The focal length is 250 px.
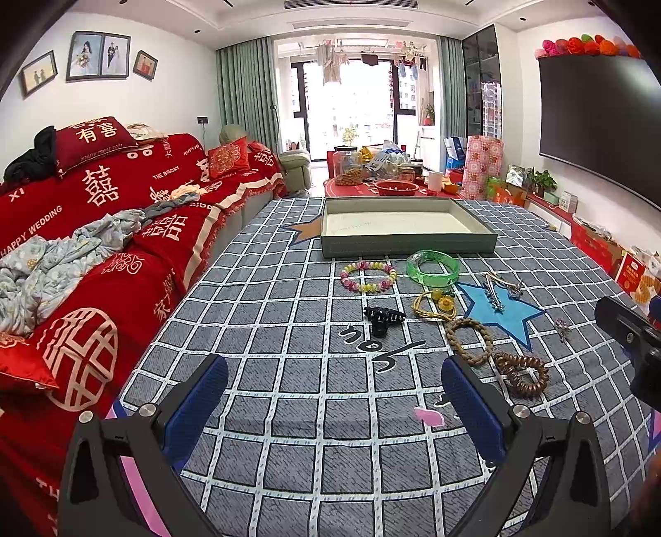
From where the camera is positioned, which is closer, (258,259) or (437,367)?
(437,367)

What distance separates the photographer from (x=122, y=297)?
0.57m

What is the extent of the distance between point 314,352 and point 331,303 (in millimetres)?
73

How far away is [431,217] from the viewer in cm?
50.5

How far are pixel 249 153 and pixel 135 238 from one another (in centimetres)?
163.0

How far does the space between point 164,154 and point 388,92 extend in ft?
13.32

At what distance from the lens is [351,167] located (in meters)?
1.47

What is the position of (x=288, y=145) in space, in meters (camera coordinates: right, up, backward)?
(-0.796, 2.451, -4.043)

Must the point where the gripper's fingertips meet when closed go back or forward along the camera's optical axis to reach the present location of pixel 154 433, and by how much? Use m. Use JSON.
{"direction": "back", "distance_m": 0.079}

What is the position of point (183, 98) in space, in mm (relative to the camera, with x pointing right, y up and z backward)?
(-1601, 1959, -1829)

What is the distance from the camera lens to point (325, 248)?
36.7cm

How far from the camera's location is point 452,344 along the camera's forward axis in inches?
8.59

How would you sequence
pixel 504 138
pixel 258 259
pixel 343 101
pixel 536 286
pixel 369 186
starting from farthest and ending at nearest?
1. pixel 343 101
2. pixel 504 138
3. pixel 369 186
4. pixel 258 259
5. pixel 536 286

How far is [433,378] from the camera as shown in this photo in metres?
0.19

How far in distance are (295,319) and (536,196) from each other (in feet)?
8.50

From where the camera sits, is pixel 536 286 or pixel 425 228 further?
pixel 425 228

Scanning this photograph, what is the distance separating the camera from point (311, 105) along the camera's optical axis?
3879 millimetres

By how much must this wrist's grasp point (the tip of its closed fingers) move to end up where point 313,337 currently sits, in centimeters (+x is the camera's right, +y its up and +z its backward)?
(-2.0, -1.9, -11.5)

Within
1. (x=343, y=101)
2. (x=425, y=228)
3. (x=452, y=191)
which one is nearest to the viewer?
(x=425, y=228)

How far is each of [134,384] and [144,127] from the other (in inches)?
76.36

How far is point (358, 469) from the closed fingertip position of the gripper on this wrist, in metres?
0.09

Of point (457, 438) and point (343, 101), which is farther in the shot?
point (343, 101)

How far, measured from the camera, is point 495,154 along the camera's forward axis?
6.739 ft

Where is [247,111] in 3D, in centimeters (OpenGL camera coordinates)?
(-117.5, 233.7, -276.0)

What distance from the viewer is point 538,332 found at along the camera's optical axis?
21.6cm

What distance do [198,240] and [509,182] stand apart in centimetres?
277.9

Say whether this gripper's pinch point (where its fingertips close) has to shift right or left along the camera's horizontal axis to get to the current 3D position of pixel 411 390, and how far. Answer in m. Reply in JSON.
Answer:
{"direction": "right", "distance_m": 0.063}
